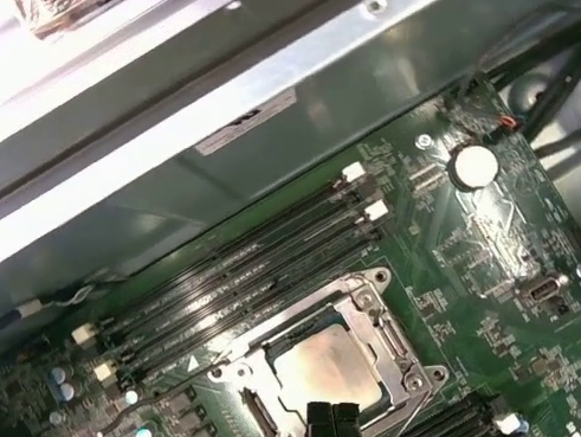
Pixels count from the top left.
The range from the camera to pixel (x=335, y=265) is 229 mm.
The distance separating pixel (x=294, y=232) and pixel (x=328, y=302) is roughly 38 mm.
Pixel (x=251, y=14) and pixel (x=143, y=161) sit about 33 mm from each other.
The camera sees pixel (x=294, y=232) at a depth of 230 mm.
When pixel (x=328, y=302) and pixel (x=251, y=14) are compared by camera distance, the farther is pixel (x=328, y=302).
Pixel (x=556, y=126) and pixel (x=370, y=432) sit about 185 mm from each other.
In this image, the depth of pixel (x=143, y=161) is roughly 86 mm.
Measured from the camera, pixel (x=556, y=126) is 245 mm away.
